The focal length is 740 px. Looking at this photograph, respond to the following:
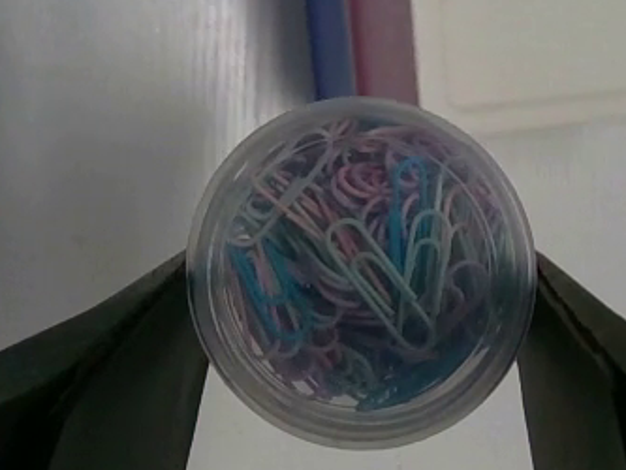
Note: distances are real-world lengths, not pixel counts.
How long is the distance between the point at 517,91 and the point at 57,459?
18.9cm

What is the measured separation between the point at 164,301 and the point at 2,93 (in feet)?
0.89

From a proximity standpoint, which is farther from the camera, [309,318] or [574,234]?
[574,234]

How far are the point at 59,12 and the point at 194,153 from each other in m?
0.09

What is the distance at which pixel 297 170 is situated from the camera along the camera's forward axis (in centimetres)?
12.4

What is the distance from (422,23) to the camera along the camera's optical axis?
0.22 metres

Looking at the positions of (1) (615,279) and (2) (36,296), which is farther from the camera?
(1) (615,279)

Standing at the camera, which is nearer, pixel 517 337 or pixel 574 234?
pixel 517 337

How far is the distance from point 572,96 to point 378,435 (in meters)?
0.16

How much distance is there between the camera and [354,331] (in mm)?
123

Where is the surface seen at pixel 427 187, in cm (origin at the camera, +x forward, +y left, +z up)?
(12.1, -1.9, 0.8)

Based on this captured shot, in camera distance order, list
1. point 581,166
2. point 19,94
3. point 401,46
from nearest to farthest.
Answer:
point 401,46, point 19,94, point 581,166

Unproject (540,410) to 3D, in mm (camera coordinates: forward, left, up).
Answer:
(122, -38, -29)

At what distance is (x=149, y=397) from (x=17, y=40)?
0.928ft

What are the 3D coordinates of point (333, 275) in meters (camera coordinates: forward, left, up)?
(0.122, -0.004, -0.006)

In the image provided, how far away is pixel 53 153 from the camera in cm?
36.0

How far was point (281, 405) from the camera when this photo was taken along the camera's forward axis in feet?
0.41

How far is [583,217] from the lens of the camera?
0.43 meters

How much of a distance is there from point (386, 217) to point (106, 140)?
0.886ft

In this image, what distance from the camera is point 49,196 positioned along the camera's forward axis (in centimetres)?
36.4

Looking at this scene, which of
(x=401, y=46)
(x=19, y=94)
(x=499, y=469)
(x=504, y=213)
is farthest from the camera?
(x=499, y=469)

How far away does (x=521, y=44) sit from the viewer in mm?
229

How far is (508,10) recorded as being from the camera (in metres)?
0.23
